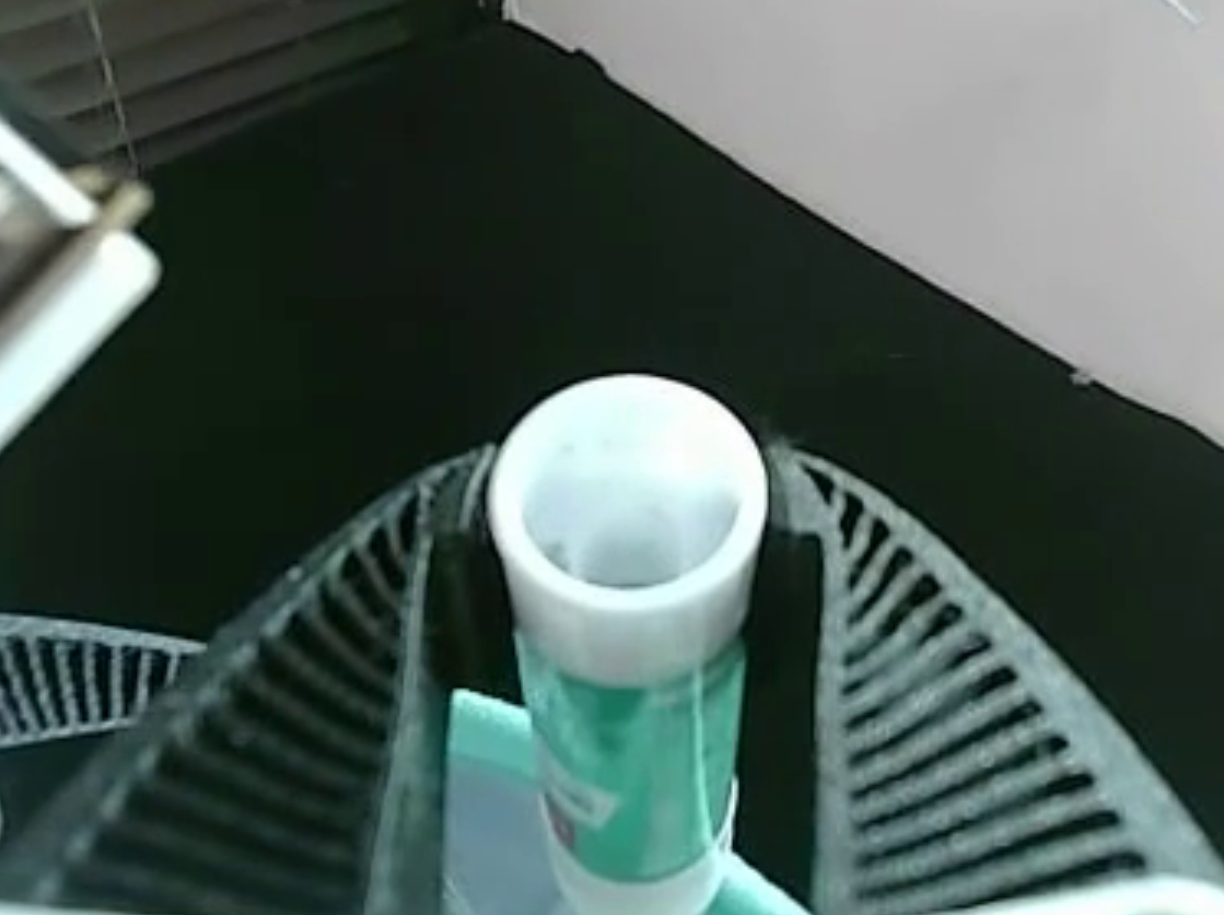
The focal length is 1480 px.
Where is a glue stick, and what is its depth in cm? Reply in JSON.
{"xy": [625, 483], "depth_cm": 13.2}
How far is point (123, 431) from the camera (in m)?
0.527
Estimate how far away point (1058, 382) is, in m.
0.547
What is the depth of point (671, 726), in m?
0.129
